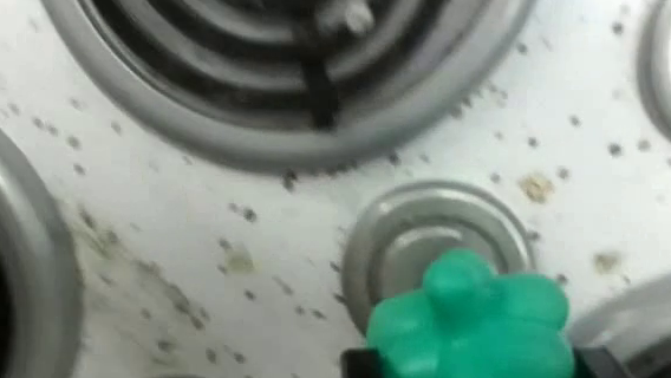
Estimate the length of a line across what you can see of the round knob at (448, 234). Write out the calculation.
Physical span ≈ 4.8 cm
Endpoints: (342, 270), (511, 213)
Apparent span = √((511 − 342)² + (270 − 213)²) = 178 px
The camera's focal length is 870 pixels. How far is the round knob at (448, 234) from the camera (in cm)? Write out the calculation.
Depth = focal length × physical span / apparent span = 870 × 4.8 / 178 = 23.5 cm
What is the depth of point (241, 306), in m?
0.249
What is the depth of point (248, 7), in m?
0.217
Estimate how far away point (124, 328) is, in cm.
25.6
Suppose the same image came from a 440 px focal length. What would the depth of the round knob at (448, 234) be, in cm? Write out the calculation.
Depth = focal length × physical span / apparent span = 440 × 4.8 / 178 = 11.9 cm
